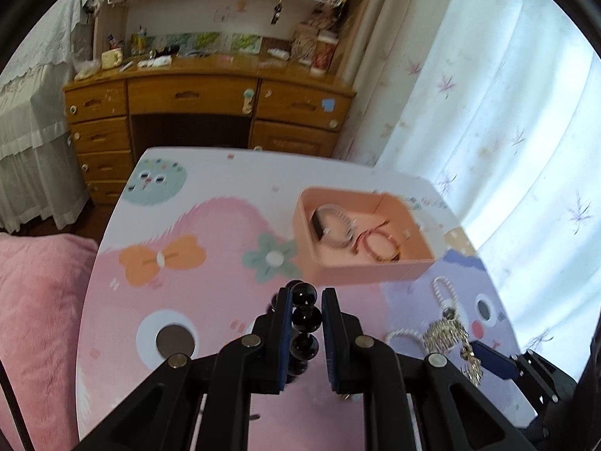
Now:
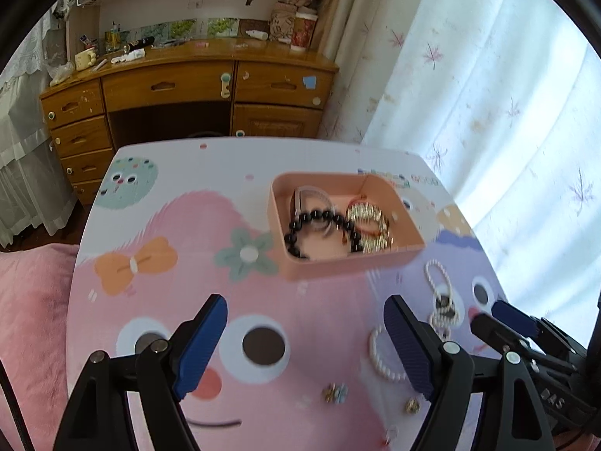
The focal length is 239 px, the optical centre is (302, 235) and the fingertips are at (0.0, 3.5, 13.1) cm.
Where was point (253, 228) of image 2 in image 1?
[279, 235]
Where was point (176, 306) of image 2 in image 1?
[202, 301]
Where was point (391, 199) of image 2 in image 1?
[404, 218]
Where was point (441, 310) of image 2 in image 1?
[447, 322]
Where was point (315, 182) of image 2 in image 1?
[336, 198]
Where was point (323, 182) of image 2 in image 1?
[344, 198]
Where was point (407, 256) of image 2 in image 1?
[417, 270]
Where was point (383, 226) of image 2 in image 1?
[396, 242]
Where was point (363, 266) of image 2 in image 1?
[378, 277]
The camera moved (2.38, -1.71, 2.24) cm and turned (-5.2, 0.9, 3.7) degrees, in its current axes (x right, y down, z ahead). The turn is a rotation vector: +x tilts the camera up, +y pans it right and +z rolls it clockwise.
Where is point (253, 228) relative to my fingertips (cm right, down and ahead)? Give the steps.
Same point in image 1: (279, 235)
Lens distortion: too large to triangulate
Estimated depth ≈ 29.0 cm
Right of the camera ≈ -6.1 cm
Down from the camera ≈ -0.9 cm
From the fingertips = (right, down, depth) - fingertips = (-6.1, -0.9, 29.0) - (0.0, 3.5, 13.1) = (-6.1, -4.4, 15.9) cm
Between the fingers? no
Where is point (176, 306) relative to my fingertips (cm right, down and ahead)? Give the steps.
Same point in image 1: (202, 301)
Lens distortion: too large to triangulate
Estimated depth ≈ 21.2 cm
Right of the camera ≈ -12.9 cm
Down from the camera ≈ 7.2 cm
From the fingertips = (right, down, depth) - fingertips = (-12.9, 7.2, 21.2) - (0.0, 3.5, 13.1) = (-12.9, 3.7, 8.1) cm
Between the fingers? no
